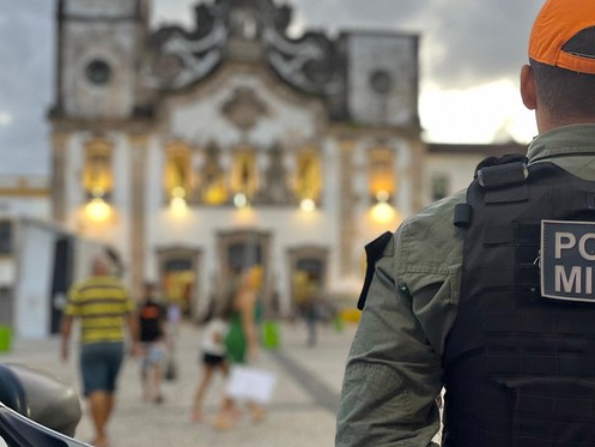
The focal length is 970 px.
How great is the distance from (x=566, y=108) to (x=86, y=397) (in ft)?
24.5

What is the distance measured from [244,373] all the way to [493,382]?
324 inches

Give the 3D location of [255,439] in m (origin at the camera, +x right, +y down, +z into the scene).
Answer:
(-0.39, 2.04, 9.21)

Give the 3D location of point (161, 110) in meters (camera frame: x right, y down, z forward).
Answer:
(-5.94, -4.91, 43.13)

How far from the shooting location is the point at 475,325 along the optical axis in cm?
161

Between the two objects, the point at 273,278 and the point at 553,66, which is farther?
the point at 273,278

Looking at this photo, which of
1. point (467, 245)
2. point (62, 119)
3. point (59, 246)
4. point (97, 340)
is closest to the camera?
point (467, 245)

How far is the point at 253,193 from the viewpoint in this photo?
4331 centimetres

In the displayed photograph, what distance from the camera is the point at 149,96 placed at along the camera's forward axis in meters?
43.7

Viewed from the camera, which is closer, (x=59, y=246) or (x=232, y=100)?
(x=59, y=246)

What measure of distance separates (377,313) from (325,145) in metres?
42.1

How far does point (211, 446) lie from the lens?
874 centimetres

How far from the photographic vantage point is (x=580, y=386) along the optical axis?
1.54m

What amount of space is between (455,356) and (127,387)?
13524 mm

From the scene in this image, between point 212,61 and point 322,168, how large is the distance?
25.2 ft

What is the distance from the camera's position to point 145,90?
143ft

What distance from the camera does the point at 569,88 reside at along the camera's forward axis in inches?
67.9

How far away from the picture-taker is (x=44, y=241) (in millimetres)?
23085

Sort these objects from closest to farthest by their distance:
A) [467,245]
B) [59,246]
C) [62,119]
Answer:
[467,245] → [59,246] → [62,119]

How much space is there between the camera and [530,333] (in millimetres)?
1575

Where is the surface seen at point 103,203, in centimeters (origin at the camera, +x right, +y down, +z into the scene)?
(-825, -86, 4218)

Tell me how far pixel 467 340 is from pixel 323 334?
32678 millimetres

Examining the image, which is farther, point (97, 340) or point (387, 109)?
point (387, 109)
